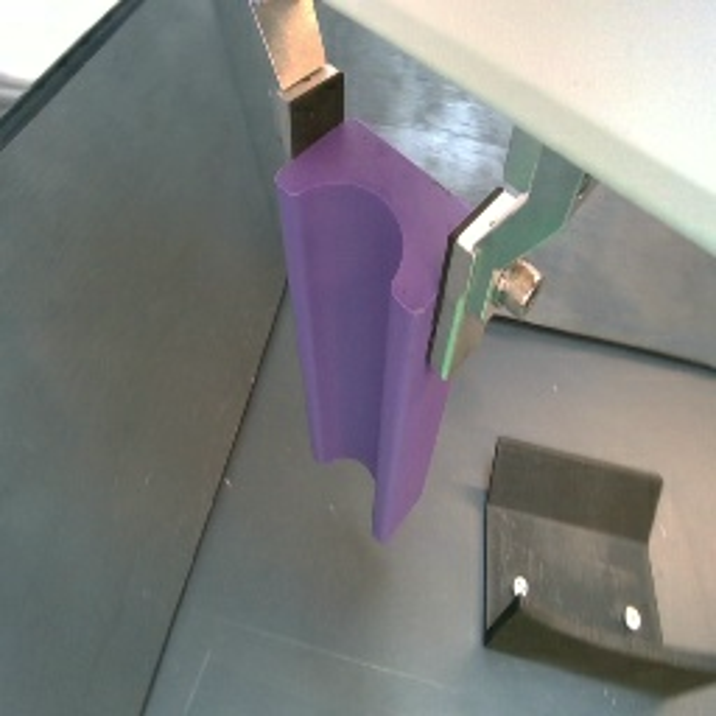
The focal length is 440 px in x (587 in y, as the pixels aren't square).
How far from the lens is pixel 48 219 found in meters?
0.280

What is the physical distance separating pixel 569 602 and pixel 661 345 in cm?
21.8

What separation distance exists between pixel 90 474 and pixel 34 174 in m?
0.149

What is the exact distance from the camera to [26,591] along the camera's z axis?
23.6 cm

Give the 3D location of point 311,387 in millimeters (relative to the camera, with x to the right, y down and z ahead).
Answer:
(-19, 10, 222)

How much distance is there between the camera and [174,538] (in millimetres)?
303

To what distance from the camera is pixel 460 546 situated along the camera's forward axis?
1.070ft

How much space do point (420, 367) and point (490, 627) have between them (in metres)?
0.199

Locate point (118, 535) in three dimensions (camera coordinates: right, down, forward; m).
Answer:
(-0.147, 0.083, 0.276)

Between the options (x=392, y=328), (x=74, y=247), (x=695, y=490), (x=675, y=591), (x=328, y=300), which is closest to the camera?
(x=392, y=328)

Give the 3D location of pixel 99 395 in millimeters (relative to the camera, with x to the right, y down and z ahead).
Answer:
(-163, 17, 283)

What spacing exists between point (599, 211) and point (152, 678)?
45.3cm

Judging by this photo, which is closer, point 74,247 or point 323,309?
point 323,309

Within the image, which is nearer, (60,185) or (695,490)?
(60,185)

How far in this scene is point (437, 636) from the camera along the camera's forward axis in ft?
0.976

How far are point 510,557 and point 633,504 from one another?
0.096 m

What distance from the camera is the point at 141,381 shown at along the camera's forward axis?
0.305 metres

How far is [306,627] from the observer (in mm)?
298

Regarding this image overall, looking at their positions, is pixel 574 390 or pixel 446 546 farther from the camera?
pixel 574 390

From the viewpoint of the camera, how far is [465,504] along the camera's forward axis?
0.341 meters

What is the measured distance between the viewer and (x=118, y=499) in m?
0.280

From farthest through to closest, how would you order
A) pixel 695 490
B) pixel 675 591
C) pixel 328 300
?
1. pixel 695 490
2. pixel 675 591
3. pixel 328 300
